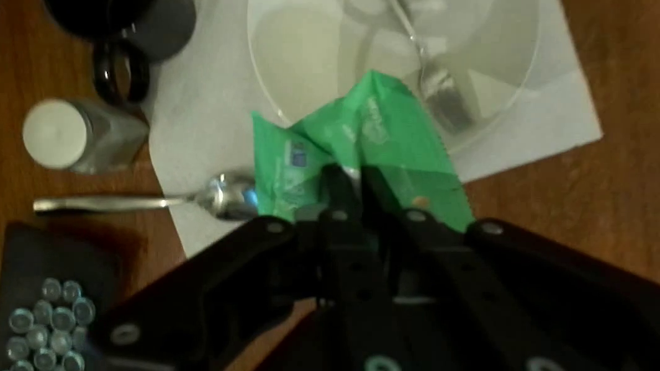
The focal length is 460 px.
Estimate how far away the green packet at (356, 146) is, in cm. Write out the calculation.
True span ≈ 7.3 cm
Opposite edges: (254, 141), (446, 152)
Apparent span = √((446 - 254)² + (152 - 141)²) = 192 px
Distance from the camera = focal length × true span / apparent span = 460 × 7.3 / 192 = 17.5 cm
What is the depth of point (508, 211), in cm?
36.9
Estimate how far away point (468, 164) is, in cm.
36.8
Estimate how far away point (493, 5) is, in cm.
35.8
